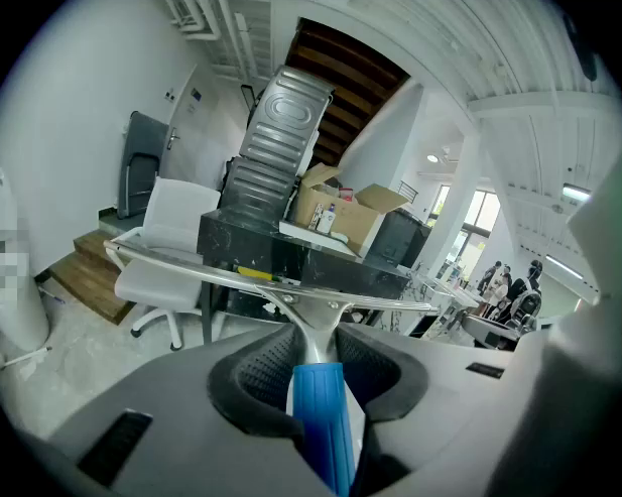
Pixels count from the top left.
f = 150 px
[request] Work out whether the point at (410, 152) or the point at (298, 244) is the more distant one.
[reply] the point at (410, 152)
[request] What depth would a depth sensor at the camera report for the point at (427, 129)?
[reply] 1.171 m
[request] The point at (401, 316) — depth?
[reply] 1.129 m
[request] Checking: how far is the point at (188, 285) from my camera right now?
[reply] 0.659 m
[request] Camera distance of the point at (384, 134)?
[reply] 1.552 m
